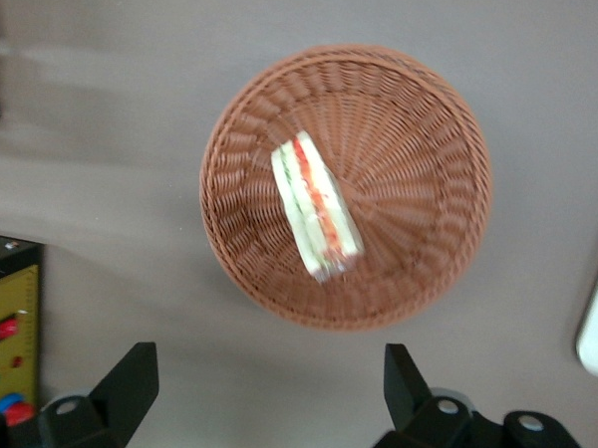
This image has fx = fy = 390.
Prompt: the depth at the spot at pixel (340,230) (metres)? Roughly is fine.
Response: 0.34 m.

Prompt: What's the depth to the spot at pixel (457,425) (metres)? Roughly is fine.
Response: 0.10 m.

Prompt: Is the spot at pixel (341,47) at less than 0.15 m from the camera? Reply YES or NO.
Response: NO.

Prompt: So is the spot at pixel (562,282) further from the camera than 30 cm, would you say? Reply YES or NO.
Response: YES.

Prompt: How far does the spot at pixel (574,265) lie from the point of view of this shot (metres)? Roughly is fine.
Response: 0.44 m.

